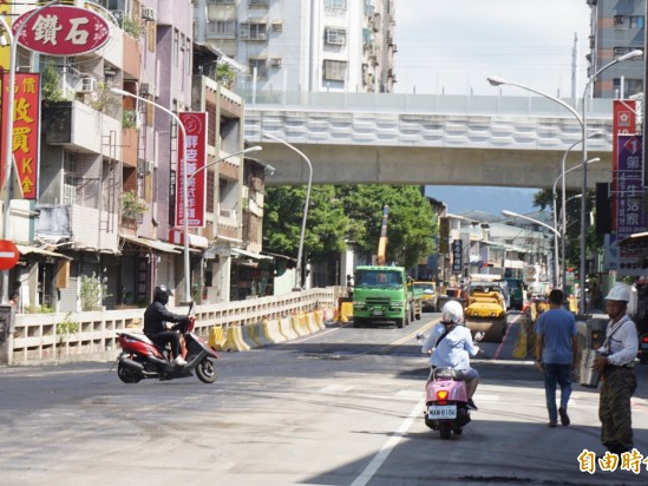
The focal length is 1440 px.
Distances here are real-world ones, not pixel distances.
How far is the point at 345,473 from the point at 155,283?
49368 mm

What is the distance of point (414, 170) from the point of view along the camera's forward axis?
59.4m

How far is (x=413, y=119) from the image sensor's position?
191 feet

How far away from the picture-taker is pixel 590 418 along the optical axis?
836 inches

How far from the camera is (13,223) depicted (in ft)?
140

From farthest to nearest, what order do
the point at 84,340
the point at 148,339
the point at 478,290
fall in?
the point at 478,290
the point at 84,340
the point at 148,339

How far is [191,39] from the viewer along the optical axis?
6634 centimetres

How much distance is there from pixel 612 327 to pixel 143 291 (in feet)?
153

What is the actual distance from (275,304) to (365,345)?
13.3 meters

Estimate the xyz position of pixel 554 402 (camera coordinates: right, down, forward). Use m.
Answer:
(3.04, 2.11, 19.02)

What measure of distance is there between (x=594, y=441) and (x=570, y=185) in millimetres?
47864

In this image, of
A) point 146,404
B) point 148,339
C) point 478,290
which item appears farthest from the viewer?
point 478,290

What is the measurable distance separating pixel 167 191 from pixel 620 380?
49335mm

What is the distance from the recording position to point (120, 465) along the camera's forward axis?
43.6ft

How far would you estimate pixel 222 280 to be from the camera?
74.7 metres

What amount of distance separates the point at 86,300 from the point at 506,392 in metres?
25.5

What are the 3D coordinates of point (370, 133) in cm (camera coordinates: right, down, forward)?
(187, -443, 5840)

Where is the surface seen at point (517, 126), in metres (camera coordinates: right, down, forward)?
(7.79, -4.68, 57.97)

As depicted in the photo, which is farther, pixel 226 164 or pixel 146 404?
pixel 226 164

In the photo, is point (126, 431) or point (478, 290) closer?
point (126, 431)

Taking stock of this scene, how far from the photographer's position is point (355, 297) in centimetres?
6340

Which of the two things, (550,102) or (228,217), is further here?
(228,217)

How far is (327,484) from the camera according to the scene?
12.3 metres
